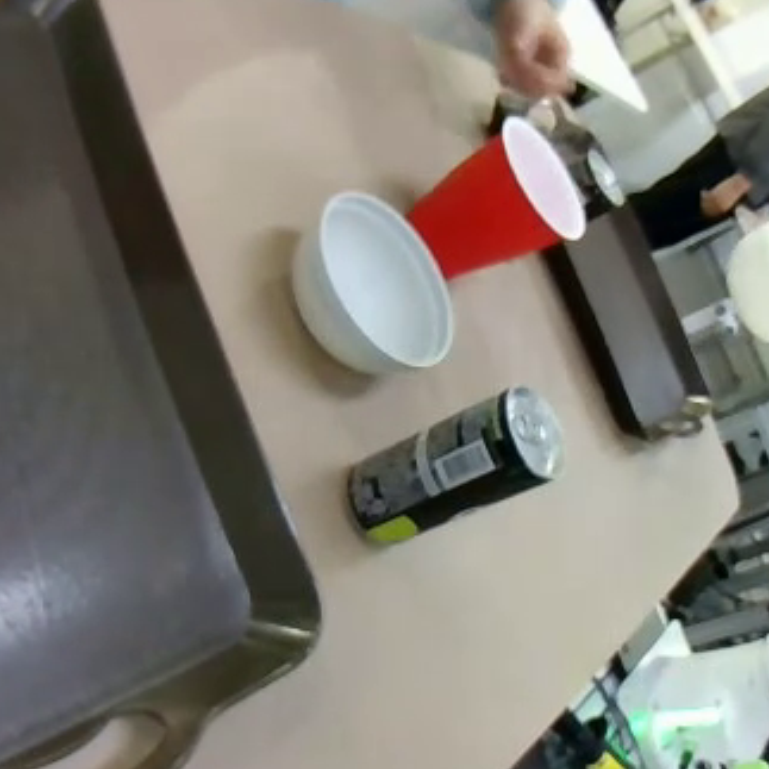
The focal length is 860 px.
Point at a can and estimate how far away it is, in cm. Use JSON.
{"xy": [496, 448], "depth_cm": 41.2}
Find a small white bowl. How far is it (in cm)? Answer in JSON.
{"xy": [386, 263], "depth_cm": 54.4}
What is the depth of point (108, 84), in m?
0.392
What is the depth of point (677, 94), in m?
2.836
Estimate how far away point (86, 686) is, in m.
0.324
